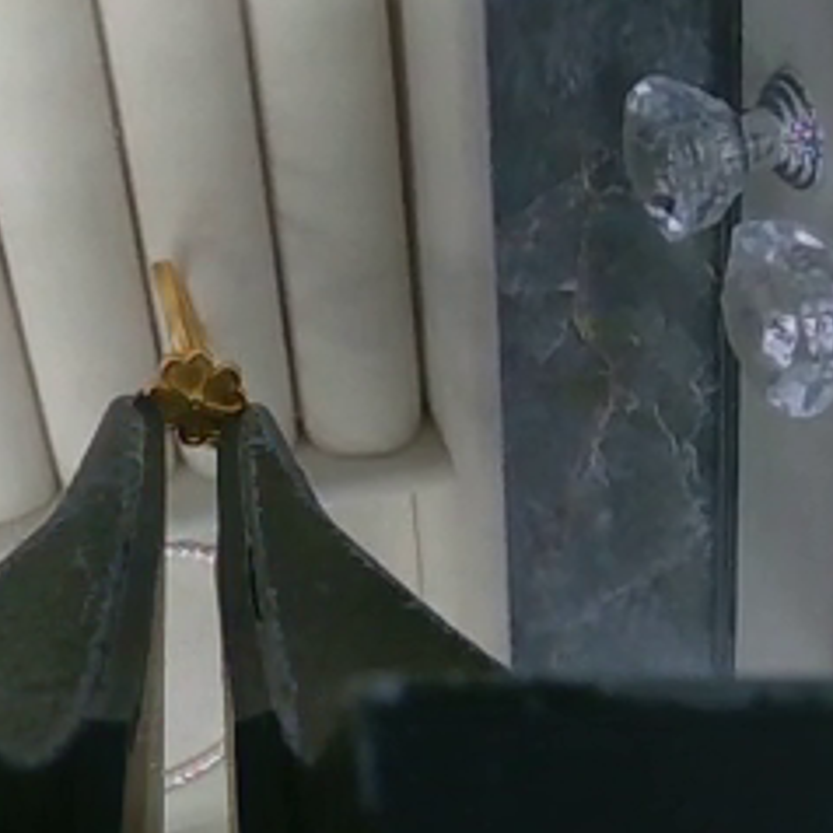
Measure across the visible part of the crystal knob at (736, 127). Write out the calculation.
Real span ≈ 2.1 cm
Endpoints: (626, 174), (807, 98)
Span in the image = sqrt((807 - 626)^2 + (174 - 98)^2) = 196 px
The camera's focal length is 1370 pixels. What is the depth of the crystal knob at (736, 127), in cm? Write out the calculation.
Distance = focal length * real span / span in the image = 1370 * 2.1 / 196 = 14.7 cm
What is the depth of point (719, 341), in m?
0.194
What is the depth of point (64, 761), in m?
0.042
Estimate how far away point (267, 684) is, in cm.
7.5
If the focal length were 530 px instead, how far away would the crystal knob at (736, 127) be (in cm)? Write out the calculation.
Distance = focal length * real span / span in the image = 530 * 2.1 / 196 = 5.7 cm
